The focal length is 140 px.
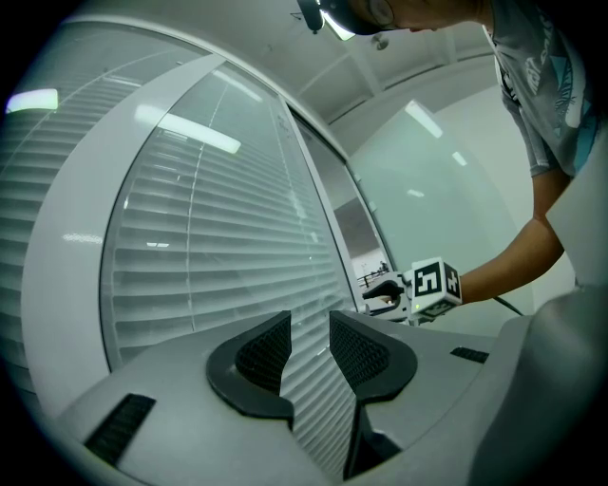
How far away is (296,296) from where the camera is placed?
8.80 inches

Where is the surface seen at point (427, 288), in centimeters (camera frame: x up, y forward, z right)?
(-6.9, 17.6, 18.4)

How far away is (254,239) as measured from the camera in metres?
0.205

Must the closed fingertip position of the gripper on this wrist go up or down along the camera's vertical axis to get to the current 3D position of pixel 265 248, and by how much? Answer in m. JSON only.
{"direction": "up", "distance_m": 0.045}

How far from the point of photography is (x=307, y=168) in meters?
0.429

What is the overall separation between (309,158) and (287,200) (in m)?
0.269

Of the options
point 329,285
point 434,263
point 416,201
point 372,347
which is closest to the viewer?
point 372,347

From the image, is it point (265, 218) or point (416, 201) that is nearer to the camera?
point (265, 218)

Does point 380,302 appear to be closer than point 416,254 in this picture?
Yes

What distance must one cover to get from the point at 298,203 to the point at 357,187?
152.2 centimetres

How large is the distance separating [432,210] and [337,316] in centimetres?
148.2

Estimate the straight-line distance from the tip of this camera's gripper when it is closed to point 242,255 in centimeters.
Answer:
12.4

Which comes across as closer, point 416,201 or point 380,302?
point 380,302

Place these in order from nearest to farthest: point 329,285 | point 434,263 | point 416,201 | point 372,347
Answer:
point 372,347 < point 434,263 < point 329,285 < point 416,201

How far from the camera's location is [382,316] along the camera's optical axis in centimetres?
25.6

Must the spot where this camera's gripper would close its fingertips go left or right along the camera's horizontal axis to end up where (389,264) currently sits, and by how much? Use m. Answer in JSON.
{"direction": "right", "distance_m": 0.819}

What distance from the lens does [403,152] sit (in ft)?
3.864

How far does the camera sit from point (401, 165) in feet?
3.949

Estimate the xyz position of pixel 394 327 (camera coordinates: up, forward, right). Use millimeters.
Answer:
(-44, 61, 46)

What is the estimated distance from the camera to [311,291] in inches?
9.84

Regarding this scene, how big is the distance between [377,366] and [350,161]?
6.610 feet

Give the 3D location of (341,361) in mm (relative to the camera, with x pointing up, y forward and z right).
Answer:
(-80, 79, 24)

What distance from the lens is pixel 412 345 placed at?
4.4 cm

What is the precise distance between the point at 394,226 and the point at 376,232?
7.82 inches

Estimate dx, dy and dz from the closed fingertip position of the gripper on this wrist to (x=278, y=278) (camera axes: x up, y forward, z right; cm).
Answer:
(-0.1, 10.2, -5.0)

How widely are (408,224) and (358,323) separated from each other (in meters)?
1.476

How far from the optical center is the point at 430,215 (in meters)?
1.031
